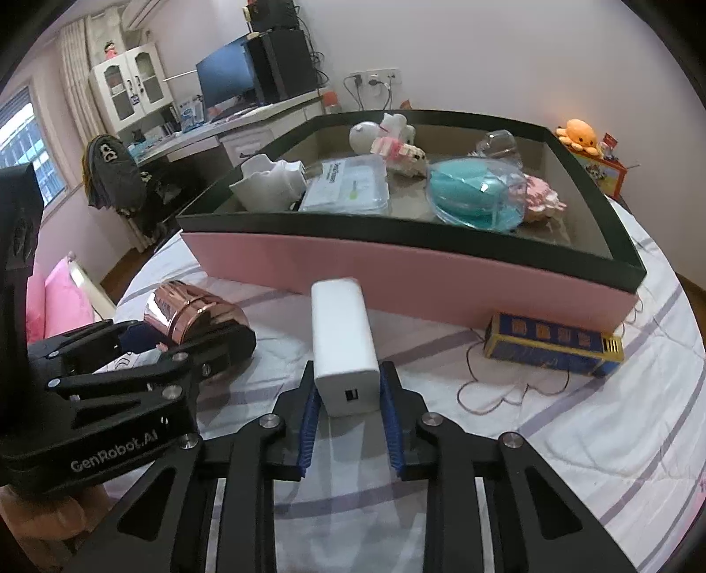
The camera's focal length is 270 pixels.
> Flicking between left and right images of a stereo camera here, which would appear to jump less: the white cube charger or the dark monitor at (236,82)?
the dark monitor
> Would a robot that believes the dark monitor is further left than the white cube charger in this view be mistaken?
no
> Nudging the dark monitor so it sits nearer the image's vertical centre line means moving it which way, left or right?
right
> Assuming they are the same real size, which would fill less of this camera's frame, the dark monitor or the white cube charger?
the dark monitor
